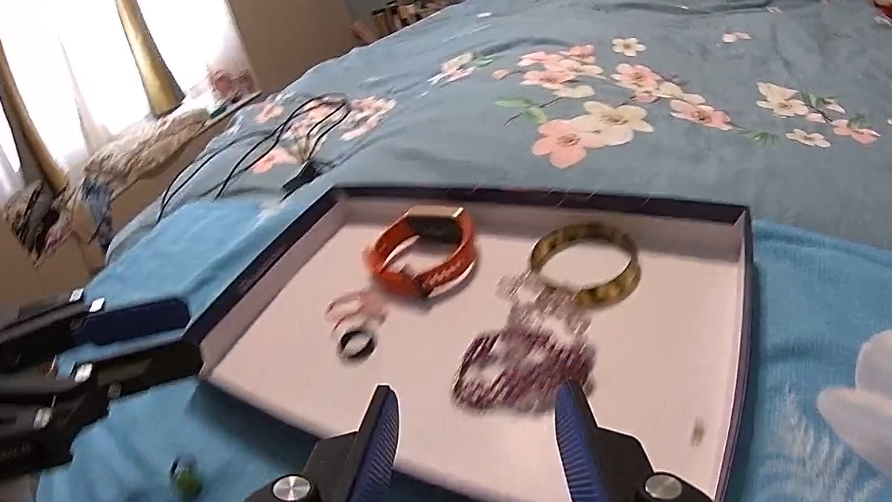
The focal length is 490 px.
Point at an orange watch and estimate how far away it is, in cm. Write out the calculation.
Position in the image: (447, 225)
Edges: (374, 279), (471, 220)
Size in the image = √((471 - 374)² + (279 - 220)²) = 114 px
True size ≈ 6.8 cm
Depth = focal length · true size / size in the image = 490 · 6.8 / 114 = 29.2 cm
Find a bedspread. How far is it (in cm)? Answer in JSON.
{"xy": [715, 71], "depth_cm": 69.6}
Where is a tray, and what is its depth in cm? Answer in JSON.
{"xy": [671, 350], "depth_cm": 21.4}
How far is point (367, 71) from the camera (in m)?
1.14
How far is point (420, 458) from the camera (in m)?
0.20
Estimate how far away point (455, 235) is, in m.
0.31
